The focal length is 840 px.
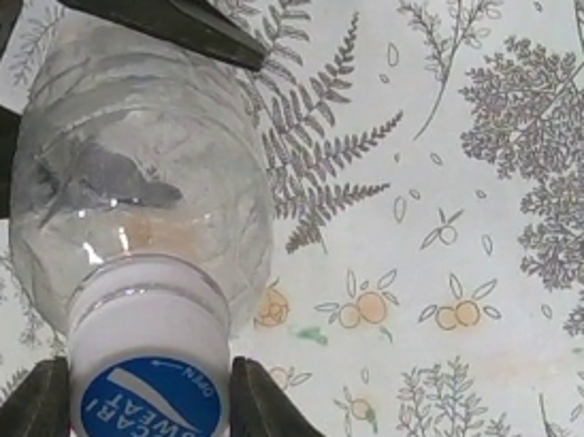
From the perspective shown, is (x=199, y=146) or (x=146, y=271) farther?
(x=199, y=146)

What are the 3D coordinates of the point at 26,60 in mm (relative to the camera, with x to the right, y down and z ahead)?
(-122, -73, 378)

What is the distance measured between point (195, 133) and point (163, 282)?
43 mm

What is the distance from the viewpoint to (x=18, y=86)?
0.38 m

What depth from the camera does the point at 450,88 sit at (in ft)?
1.10

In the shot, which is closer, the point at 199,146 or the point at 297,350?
the point at 199,146

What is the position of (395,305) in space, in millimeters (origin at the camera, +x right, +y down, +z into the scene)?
(40, 35, 344)

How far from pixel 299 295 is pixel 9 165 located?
0.14 m

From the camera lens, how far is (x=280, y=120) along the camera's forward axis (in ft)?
1.15

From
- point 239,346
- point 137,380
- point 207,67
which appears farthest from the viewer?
point 239,346

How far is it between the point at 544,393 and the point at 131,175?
0.22 m

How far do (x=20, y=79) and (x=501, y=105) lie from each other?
0.688ft

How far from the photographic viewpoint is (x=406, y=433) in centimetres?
34.6

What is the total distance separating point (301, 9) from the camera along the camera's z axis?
13.64 inches

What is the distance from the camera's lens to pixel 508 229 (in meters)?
0.33

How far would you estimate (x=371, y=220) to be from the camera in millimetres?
345

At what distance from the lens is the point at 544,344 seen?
33.1cm

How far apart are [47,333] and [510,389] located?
20.5 centimetres

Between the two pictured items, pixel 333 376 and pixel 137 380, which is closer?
pixel 137 380

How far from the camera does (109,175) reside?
16.7 centimetres

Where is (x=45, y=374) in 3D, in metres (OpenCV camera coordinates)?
(-0.039, 0.025, 0.129)

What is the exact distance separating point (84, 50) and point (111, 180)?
0.08 m

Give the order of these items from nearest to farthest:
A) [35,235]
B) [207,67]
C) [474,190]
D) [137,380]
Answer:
[137,380] < [35,235] < [207,67] < [474,190]
